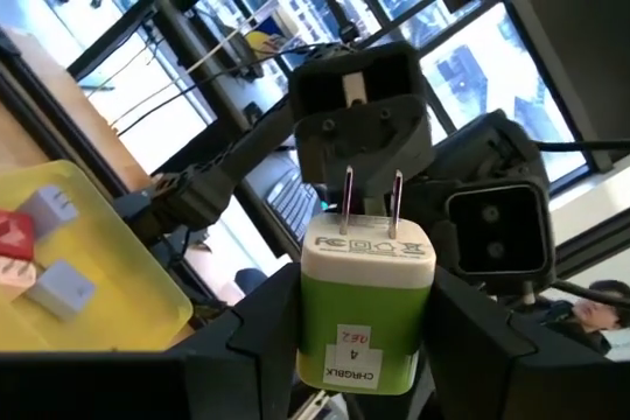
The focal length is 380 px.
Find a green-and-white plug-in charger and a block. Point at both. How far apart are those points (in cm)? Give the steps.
Green-and-white plug-in charger: at (369, 272), depth ~ 8.7 cm
Block: at (63, 291), depth ~ 41.0 cm
Gap in the image plane ~ 30.3 cm
Depth gap = 41.0 - 8.7 = 32.3 cm
Total distance = sqrt(gap in the image plane**2 + depth gap**2) = sqrt(30.3**2 + 32.3**2) = 44.3 cm
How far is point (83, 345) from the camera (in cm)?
42.4
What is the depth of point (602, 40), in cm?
280.6
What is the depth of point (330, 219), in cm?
10.4
